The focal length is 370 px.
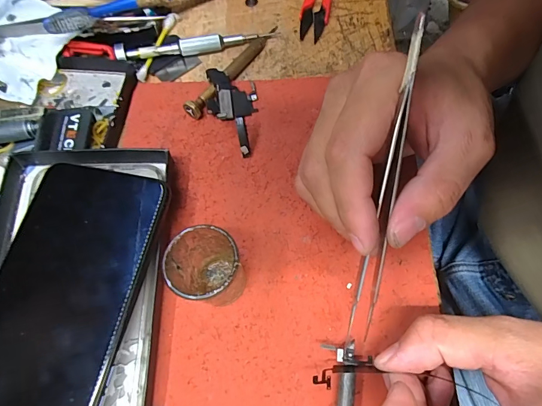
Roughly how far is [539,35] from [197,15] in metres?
0.268

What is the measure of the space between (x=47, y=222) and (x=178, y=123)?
0.358ft

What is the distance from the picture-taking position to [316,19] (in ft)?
1.014

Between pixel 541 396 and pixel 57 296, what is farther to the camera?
pixel 57 296

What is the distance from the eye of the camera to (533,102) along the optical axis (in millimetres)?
289

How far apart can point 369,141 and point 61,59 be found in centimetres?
25.6

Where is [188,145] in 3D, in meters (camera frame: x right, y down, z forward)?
(-0.058, -0.040, 0.265)

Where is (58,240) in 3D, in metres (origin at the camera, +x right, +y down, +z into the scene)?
(-0.115, 0.021, 0.207)

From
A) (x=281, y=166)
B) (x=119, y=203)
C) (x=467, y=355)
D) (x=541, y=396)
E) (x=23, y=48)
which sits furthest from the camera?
(x=23, y=48)

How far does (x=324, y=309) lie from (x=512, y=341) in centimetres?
9.3

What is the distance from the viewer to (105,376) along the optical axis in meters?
0.181

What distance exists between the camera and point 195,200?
0.247 metres

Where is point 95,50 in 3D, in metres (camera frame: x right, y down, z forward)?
(-0.136, -0.118, 0.297)

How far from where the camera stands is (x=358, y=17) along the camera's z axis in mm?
309

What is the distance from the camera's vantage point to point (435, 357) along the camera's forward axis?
163mm

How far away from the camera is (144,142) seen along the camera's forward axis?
0.269 m

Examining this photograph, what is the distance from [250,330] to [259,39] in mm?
225

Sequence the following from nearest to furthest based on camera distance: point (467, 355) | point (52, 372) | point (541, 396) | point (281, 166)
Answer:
point (541, 396) < point (467, 355) < point (52, 372) < point (281, 166)

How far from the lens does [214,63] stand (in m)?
0.302

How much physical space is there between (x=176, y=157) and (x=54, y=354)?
137 millimetres

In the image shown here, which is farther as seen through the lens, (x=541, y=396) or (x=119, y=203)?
(x=119, y=203)

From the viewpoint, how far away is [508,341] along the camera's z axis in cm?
15.2

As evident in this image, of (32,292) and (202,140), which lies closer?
(32,292)
